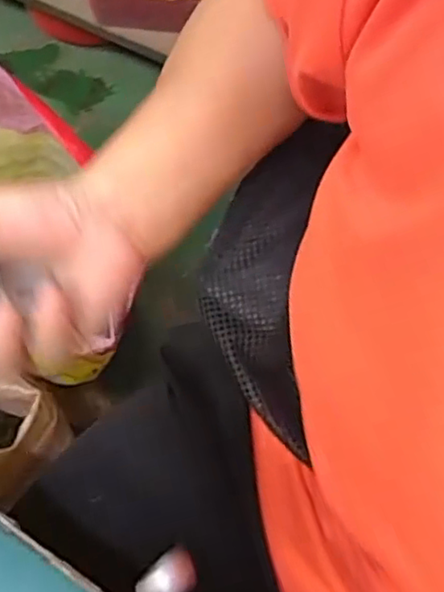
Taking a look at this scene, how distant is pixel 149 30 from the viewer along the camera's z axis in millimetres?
1090

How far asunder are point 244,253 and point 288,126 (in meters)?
0.079

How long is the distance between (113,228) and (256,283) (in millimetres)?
107

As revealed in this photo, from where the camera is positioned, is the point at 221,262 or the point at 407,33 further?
the point at 221,262

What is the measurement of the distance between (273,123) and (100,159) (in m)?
0.103

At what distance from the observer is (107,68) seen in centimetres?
133.2

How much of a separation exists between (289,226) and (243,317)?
60 millimetres

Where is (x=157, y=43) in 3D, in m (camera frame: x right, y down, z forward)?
(-0.129, -0.521, 1.122)

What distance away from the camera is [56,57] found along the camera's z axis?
135.9 cm

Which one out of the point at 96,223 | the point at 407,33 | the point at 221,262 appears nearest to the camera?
the point at 407,33

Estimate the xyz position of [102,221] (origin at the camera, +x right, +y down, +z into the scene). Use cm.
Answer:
(-5.8, -3.7, 27.5)

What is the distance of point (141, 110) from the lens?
30.9cm

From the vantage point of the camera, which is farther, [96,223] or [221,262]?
[221,262]

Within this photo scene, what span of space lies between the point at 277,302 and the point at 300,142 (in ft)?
0.311

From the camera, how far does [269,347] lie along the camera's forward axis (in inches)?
13.80

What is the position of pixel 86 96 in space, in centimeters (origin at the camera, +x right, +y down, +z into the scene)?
(-32.2, -48.2, 130.9)

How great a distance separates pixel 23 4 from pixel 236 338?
125.9 centimetres

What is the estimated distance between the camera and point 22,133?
62.3 centimetres

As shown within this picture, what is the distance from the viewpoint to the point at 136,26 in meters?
1.085

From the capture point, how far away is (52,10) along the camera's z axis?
3.959 ft

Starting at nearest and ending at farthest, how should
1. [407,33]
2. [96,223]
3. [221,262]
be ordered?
[407,33] < [96,223] < [221,262]

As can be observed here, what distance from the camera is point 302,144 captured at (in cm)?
34.8
